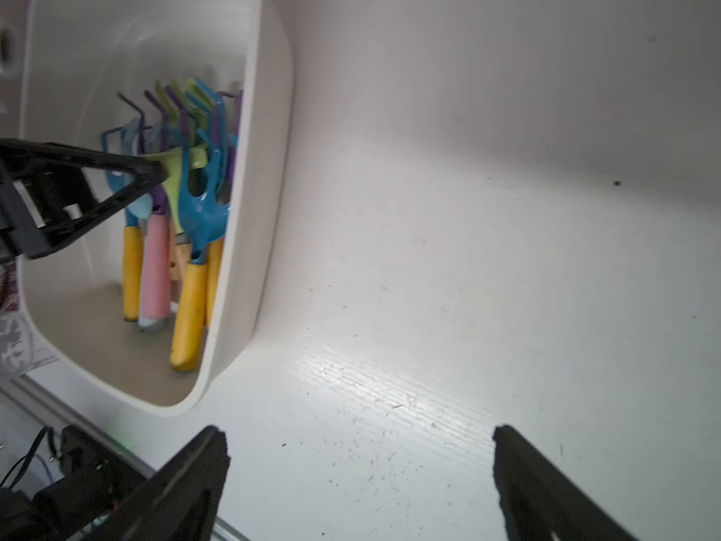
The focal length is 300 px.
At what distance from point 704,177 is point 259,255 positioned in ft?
0.997

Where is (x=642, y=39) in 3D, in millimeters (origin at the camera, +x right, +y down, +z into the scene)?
(175, -133, 191)

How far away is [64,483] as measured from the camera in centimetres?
34.8

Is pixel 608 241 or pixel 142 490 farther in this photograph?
pixel 608 241

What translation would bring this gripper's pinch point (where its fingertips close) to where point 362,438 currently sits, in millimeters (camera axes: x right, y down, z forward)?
(4, 92, 180)

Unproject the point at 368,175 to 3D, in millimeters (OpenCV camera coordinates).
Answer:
(6, -74, 254)

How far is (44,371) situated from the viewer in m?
0.449

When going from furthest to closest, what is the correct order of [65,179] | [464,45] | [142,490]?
[464,45], [65,179], [142,490]

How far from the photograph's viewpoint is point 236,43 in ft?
0.942

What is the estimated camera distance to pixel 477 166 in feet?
0.742

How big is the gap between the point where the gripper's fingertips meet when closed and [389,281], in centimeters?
16.8

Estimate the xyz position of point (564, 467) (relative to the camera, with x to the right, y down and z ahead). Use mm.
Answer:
(147, 132, 223)

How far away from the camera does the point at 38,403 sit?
45.6 centimetres

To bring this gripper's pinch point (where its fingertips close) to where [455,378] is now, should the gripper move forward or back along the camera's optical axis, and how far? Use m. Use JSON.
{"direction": "forward", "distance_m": 0.148}

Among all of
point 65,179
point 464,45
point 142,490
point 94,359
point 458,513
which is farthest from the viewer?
point 94,359

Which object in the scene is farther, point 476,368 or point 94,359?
point 94,359

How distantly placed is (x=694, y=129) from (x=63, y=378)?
28.34 inches

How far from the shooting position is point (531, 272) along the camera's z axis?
0.722 ft

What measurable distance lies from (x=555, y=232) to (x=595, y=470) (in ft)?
0.515

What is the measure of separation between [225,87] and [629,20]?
319 mm

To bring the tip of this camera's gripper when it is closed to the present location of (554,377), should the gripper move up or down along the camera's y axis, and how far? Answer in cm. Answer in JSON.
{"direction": "down", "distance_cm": 2.1}

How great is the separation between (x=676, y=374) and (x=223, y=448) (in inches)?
10.40

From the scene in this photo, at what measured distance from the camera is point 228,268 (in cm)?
21.2

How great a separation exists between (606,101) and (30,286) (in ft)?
1.746

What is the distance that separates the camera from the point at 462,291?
237mm

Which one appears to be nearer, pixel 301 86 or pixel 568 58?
pixel 568 58

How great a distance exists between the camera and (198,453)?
80 mm
